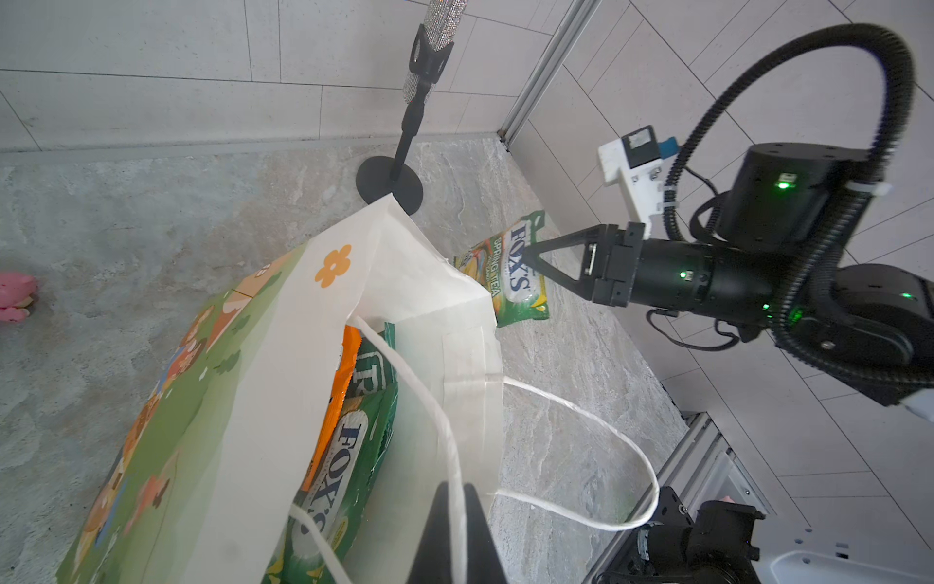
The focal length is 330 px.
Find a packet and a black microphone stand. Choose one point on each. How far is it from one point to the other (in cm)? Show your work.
Packet: pixel (491, 262), depth: about 36.6 cm
Black microphone stand: pixel (384, 175), depth: about 54.5 cm
Gap in the image plane: about 22.4 cm
Depth gap = 54.5 - 36.6 = 17.9 cm
Straight-line distance = sqrt(gap in the image plane^2 + depth gap^2) = sqrt(22.4^2 + 17.9^2) = 28.7 cm
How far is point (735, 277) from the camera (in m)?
0.25
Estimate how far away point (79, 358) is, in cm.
30.2
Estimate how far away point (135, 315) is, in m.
0.33
